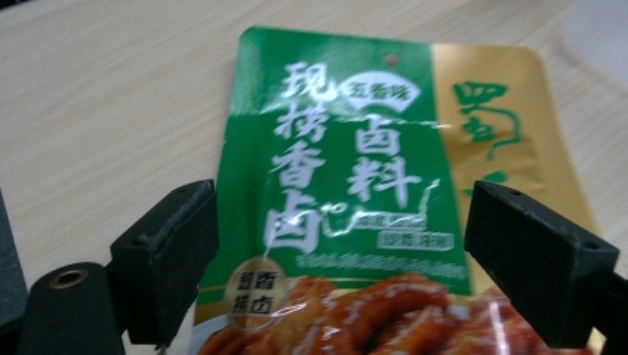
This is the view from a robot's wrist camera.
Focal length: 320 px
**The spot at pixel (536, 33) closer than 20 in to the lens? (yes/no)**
yes

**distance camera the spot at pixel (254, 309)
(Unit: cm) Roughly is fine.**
12 cm

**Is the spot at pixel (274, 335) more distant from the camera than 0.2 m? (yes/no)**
no

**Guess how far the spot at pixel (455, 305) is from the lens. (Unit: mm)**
120 mm

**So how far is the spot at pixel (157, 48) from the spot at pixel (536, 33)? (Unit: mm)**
235 mm

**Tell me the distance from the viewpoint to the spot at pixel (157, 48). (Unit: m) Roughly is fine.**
0.20 m

